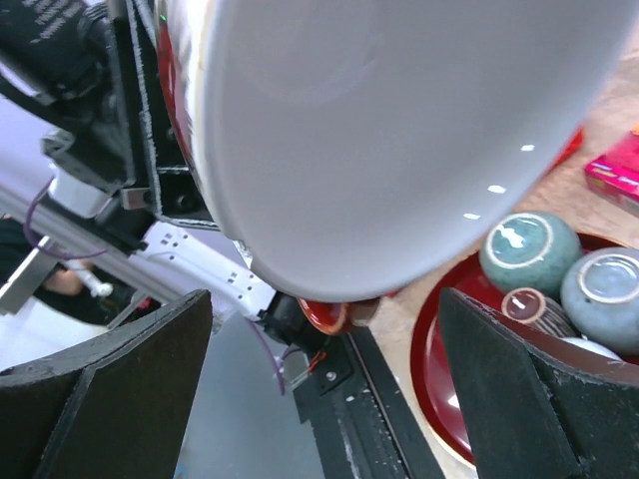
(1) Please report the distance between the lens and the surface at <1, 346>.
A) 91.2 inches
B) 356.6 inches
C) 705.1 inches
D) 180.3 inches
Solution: A) 91.2 inches
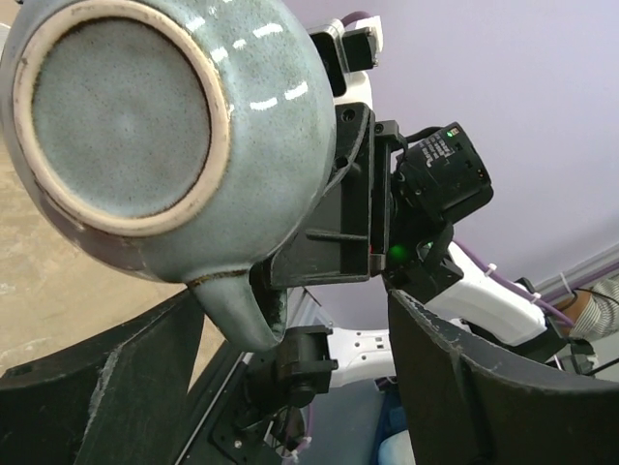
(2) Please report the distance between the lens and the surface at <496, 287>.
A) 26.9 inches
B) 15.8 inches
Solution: B) 15.8 inches
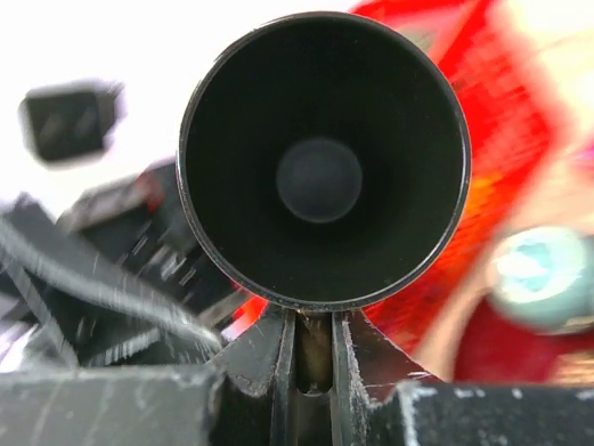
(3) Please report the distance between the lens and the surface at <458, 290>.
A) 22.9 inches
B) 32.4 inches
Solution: A) 22.9 inches
